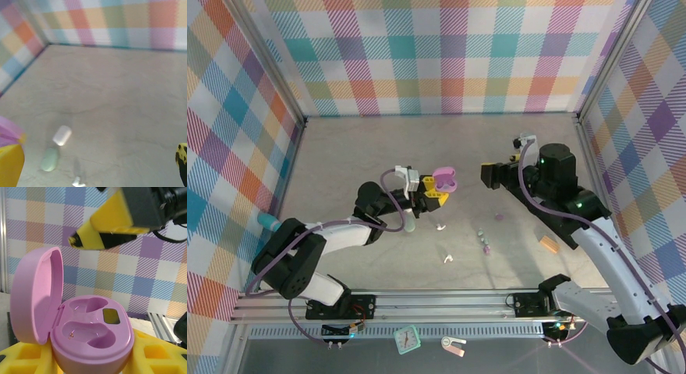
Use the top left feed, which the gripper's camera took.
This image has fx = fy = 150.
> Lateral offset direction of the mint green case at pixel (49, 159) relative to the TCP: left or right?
left
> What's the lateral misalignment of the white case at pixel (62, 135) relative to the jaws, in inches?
4.2 to the left
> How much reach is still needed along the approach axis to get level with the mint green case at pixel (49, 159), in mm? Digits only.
227
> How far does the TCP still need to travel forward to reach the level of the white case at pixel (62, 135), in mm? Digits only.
287
